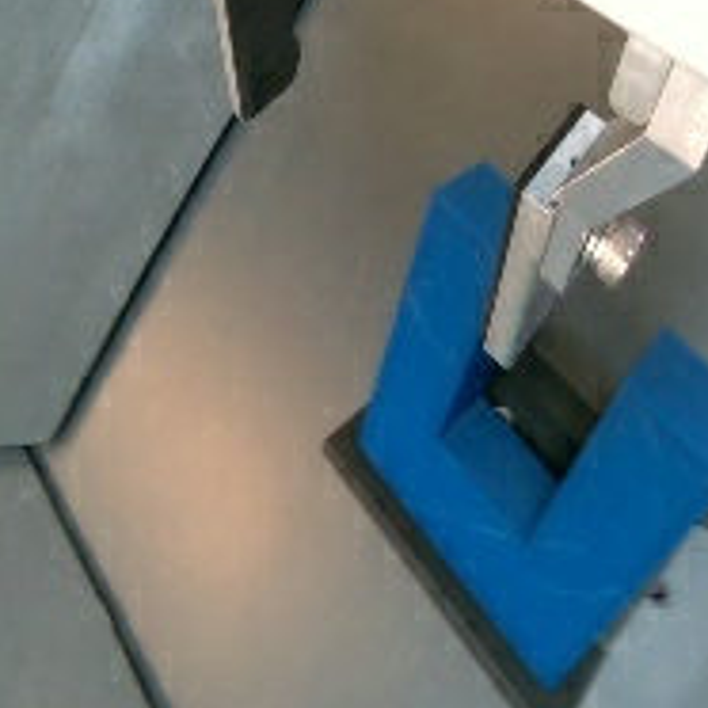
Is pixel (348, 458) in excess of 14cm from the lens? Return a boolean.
true
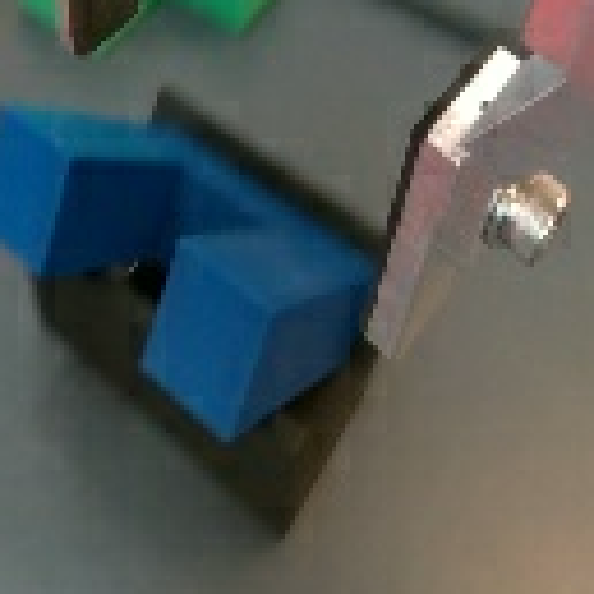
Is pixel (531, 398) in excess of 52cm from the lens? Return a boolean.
false
